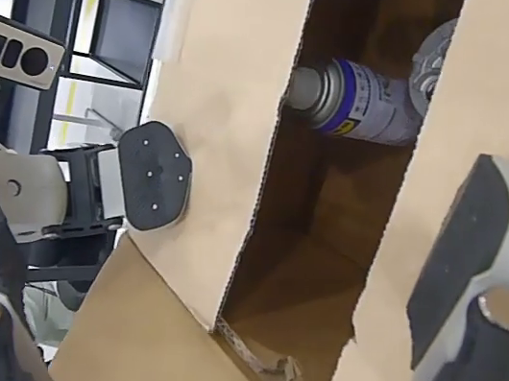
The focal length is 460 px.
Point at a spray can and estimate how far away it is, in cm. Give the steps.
Location: (342, 97)
Opposite edges: (348, 136), (364, 66)
Apparent size = sqrt((364 - 348)^2 + (136 - 66)^2) = 72 px
Physical size ≈ 4.0 cm
Depth = focal length * physical size / apparent size = 460 * 4.0 / 72 = 25.6 cm
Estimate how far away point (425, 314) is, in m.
0.086
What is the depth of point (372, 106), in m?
0.257
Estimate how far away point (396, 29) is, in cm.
32.6
